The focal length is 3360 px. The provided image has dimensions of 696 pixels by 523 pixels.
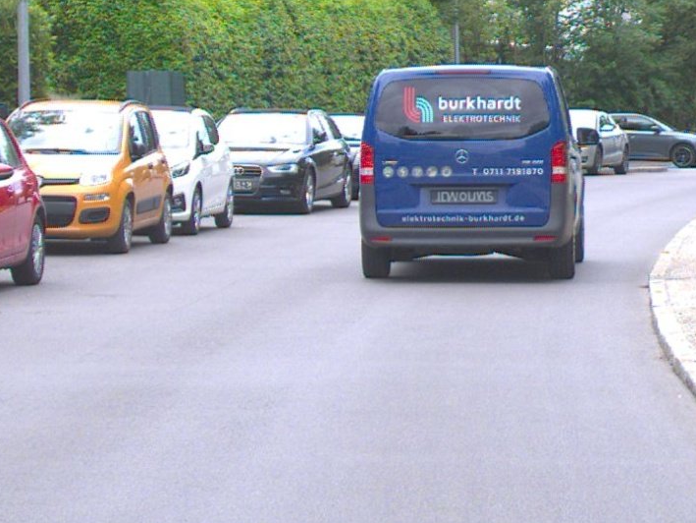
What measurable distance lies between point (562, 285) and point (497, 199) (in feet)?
3.19

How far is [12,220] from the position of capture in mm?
26543

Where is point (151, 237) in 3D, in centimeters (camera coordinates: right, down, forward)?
(-199, -24, 3408)

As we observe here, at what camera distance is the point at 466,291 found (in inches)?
1081

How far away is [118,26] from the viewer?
179ft

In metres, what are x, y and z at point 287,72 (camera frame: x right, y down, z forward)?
(-1.06, -3.26, 58.57)

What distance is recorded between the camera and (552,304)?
2609 centimetres

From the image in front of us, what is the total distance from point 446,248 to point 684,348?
23.5ft

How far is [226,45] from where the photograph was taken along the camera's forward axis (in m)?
54.3

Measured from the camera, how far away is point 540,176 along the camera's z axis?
28090 mm

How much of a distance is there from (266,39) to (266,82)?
2.50 ft

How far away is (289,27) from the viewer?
59.1 meters

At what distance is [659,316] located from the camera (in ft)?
80.8

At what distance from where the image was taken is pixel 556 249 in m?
28.4

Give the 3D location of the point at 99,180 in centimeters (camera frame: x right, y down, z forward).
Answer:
(-249, -81, 3381)

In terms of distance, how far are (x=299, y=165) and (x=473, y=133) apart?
57.8 feet
